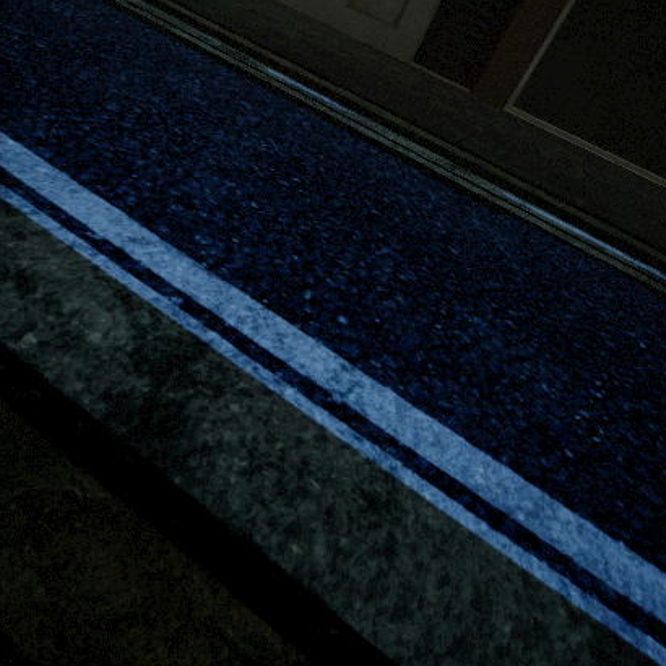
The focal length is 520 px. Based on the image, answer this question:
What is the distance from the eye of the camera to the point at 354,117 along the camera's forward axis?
440 cm

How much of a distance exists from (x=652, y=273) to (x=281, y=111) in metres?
2.96

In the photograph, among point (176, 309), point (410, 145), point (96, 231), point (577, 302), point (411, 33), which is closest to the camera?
point (176, 309)

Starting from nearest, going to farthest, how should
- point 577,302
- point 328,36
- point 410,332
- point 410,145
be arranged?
point 410,332
point 577,302
point 410,145
point 328,36

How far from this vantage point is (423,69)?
9.07 metres

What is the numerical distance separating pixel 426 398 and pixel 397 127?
376 centimetres

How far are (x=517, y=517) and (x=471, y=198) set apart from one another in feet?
9.16

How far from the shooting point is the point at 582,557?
4.72ft

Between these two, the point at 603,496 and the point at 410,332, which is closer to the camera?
the point at 603,496

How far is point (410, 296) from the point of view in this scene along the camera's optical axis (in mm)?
2192

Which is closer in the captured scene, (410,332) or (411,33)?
(410,332)

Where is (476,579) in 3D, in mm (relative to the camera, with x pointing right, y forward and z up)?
(312, 1234, -546)

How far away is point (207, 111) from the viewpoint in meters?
3.01

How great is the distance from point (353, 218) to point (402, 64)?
732cm

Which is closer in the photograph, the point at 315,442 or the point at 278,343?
the point at 315,442

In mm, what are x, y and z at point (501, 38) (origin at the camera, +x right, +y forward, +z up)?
(2643, 8467, 4718)

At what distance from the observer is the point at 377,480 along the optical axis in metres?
1.33

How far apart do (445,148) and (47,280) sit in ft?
13.5

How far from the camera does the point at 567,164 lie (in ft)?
21.5

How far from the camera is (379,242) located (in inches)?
98.4

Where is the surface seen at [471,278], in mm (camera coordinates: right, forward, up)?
(661, 2618, 269)

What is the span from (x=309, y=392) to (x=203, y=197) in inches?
43.1

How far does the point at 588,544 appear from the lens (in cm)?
149
